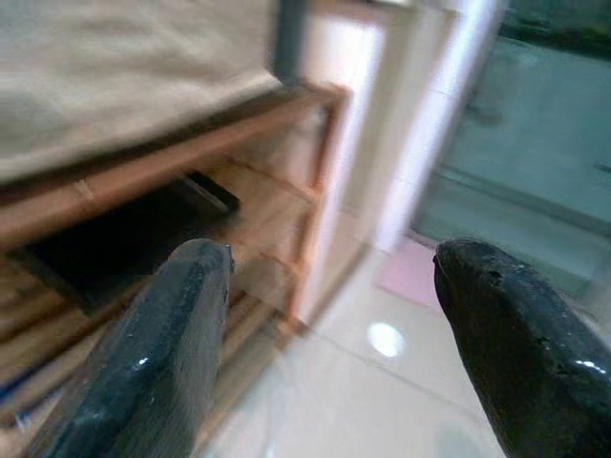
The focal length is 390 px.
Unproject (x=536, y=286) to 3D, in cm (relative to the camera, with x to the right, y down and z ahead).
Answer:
(4.1, 1.0, 6.7)

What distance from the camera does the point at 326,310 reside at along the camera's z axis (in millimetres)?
1099

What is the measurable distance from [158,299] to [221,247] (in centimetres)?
2.7

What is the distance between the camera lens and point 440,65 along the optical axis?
104.5cm

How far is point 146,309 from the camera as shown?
6.4cm

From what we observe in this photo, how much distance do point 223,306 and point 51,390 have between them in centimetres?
36.9

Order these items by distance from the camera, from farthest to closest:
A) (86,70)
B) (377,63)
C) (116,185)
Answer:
1. (377,63)
2. (116,185)
3. (86,70)

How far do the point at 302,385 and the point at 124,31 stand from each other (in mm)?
833

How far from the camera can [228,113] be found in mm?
424

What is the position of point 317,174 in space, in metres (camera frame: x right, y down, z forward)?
(0.026, -0.107, 0.724)

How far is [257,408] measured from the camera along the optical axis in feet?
2.810

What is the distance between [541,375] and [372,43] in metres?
0.622

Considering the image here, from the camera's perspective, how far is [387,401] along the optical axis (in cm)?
90.6

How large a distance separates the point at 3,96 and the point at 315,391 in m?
0.849

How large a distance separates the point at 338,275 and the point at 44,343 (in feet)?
2.516

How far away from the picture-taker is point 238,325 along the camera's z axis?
750mm

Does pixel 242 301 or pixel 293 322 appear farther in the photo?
pixel 293 322

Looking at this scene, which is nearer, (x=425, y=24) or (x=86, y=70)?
(x=86, y=70)

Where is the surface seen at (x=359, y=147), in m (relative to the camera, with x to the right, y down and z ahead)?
(0.109, -0.162, 0.745)

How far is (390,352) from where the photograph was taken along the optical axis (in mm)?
1017

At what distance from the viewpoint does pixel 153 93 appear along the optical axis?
0.298 m

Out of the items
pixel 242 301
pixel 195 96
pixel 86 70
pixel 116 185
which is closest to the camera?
pixel 86 70

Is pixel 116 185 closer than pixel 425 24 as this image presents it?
Yes
